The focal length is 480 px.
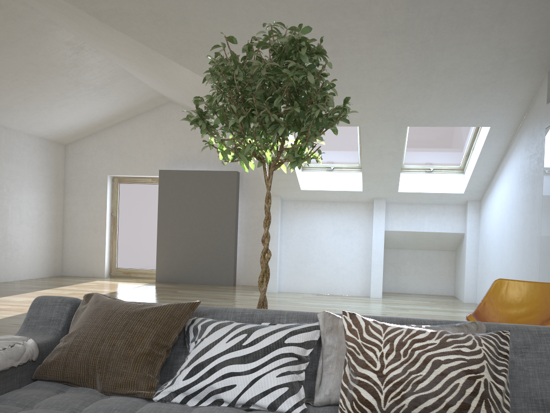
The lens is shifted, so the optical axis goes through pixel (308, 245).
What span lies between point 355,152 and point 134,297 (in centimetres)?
410

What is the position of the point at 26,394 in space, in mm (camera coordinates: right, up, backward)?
(-974, -513, -1650)

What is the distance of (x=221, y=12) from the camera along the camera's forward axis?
4707 millimetres

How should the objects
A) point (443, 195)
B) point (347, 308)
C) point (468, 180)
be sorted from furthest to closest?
point (443, 195) → point (468, 180) → point (347, 308)

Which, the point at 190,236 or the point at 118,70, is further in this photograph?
the point at 190,236

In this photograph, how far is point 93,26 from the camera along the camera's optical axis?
5422mm

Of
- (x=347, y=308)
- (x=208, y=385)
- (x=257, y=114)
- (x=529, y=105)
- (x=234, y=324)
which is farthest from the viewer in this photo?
(x=347, y=308)

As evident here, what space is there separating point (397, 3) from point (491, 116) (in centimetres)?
212

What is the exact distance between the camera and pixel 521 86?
5.32m

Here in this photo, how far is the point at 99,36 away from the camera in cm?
592

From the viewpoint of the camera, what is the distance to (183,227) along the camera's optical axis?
9.44m

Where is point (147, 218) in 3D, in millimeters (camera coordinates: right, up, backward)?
(-3401, 582, -10099)

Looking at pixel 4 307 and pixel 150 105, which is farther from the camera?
pixel 150 105

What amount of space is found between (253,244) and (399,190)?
3203 mm

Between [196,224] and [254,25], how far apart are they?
5186mm

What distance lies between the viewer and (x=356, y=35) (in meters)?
4.84

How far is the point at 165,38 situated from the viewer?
201 inches

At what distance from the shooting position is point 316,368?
1.81 m

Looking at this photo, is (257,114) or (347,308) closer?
(257,114)

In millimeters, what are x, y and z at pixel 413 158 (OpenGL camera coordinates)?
(1689, 1397, -7645)

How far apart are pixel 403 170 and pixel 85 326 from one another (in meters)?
6.73

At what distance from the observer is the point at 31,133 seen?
9.05 meters

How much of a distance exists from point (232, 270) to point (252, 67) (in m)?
7.47
